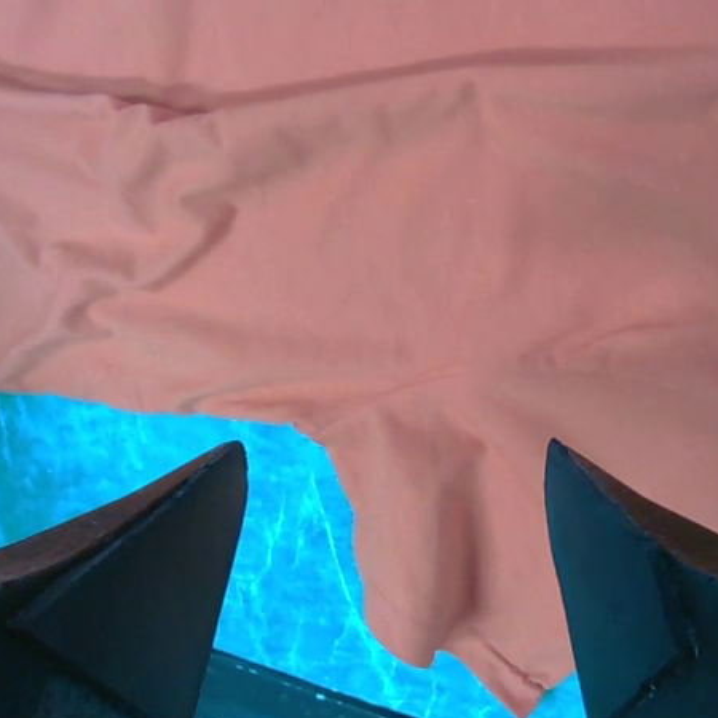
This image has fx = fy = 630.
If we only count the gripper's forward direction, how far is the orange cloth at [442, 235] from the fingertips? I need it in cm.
10.5 centimeters
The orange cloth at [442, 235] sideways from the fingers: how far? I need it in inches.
0.6 inches to the right
